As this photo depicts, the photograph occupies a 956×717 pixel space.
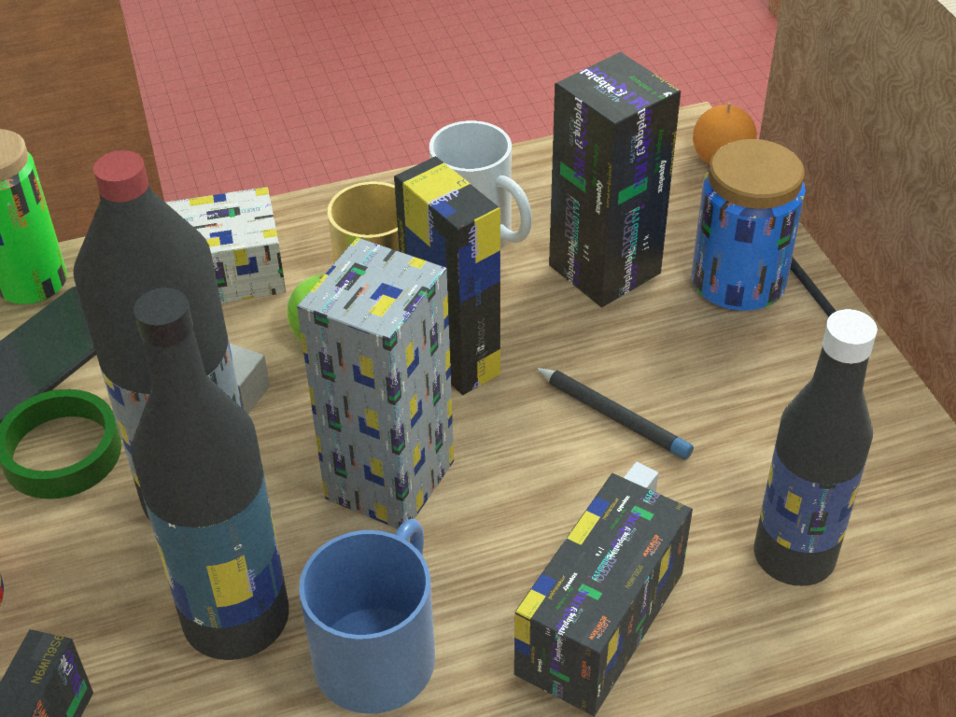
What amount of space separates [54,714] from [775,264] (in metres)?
0.656

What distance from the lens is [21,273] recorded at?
46.59 inches

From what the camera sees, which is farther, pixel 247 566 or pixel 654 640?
pixel 654 640

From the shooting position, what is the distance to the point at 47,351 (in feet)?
3.820

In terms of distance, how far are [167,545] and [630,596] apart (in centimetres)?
29.7

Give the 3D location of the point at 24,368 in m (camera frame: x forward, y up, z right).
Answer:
(1.151, -0.008, -0.372)

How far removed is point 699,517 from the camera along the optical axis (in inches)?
41.18

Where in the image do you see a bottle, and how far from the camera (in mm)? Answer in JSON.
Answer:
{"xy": [819, 459], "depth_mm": 904}

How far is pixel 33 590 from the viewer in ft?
3.307

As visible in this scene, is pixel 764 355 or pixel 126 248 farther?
pixel 764 355

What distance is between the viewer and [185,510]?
2.776ft

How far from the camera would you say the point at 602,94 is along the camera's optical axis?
3.579 feet

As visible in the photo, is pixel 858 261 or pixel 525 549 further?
pixel 858 261

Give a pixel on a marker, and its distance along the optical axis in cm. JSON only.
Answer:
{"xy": [619, 414], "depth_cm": 110.3}

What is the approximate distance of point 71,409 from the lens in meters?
1.118

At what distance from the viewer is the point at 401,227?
1081 millimetres

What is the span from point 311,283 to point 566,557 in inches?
13.80

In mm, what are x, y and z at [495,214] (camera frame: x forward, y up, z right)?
(1024, 105, 13)

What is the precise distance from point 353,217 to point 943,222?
1.649 ft
